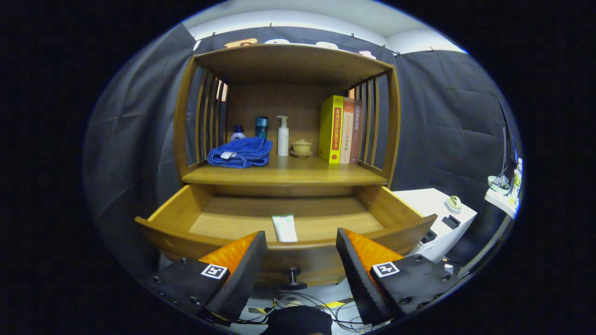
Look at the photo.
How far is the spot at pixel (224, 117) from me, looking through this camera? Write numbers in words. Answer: sixty centimetres
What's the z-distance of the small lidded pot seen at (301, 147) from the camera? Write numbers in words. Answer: sixty-three centimetres
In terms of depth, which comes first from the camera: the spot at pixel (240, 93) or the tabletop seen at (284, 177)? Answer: the tabletop seen at (284, 177)
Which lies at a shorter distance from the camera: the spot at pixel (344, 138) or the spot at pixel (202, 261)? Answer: the spot at pixel (202, 261)
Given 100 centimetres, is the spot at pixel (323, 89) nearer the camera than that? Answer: yes
